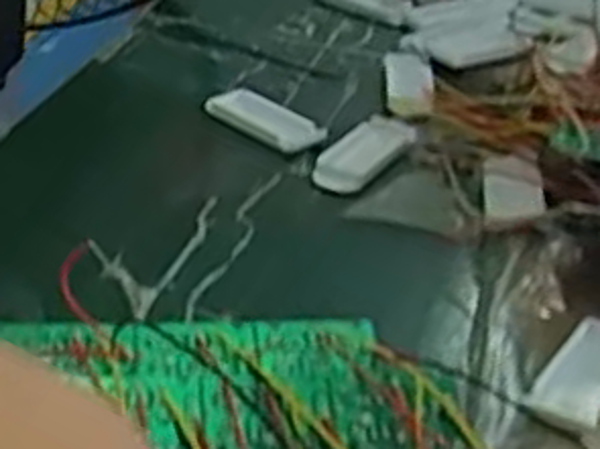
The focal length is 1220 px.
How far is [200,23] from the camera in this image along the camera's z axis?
629 mm

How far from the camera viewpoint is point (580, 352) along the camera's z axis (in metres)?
0.383

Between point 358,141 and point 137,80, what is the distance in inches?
4.54

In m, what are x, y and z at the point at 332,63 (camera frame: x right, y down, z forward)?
(0.015, -0.077, 0.589)

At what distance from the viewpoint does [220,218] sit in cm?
45.4

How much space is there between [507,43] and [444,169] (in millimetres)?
134

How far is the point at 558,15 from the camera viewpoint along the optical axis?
630mm

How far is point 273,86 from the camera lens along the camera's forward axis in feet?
1.853

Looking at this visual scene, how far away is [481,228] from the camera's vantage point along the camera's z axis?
448mm

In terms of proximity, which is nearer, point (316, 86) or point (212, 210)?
point (212, 210)

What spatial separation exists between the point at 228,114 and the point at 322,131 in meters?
0.042

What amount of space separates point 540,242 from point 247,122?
0.139 m

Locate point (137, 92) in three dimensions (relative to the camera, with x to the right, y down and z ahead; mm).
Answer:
(-73, -59, 538)

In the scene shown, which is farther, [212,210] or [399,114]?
[399,114]

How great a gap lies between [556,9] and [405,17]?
75 millimetres

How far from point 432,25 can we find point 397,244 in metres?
0.206

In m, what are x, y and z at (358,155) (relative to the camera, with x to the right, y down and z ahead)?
(0.023, -0.028, 0.505)

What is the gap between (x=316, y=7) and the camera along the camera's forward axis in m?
0.657

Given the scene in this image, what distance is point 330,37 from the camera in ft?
2.032

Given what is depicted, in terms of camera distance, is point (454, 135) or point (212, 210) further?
point (454, 135)

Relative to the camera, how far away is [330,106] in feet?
1.792
